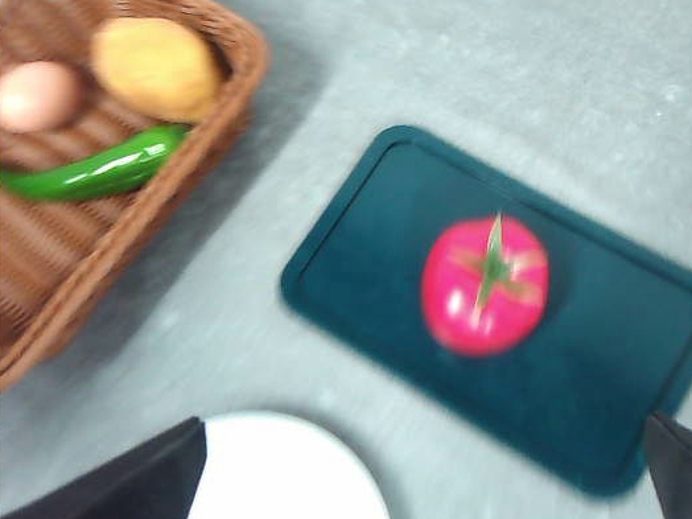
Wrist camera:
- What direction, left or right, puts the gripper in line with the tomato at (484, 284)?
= right
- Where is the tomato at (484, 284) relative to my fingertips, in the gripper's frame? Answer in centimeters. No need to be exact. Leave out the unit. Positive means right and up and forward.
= 3, -4, 21
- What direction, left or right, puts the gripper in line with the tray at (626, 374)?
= right
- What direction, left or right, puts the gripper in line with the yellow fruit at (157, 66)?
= left
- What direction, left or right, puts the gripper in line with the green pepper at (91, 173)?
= left
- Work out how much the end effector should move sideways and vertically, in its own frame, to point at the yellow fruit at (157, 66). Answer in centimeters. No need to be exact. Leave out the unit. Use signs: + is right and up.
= -17, 7
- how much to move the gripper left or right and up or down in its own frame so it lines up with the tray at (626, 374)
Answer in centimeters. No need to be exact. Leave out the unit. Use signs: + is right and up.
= 13, -11
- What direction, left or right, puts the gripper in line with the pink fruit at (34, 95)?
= left
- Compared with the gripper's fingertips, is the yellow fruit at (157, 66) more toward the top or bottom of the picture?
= top
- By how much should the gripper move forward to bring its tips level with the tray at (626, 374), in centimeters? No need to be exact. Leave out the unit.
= 23
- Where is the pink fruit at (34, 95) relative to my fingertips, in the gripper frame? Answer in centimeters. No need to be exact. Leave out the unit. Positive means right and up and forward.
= -26, 5, 32
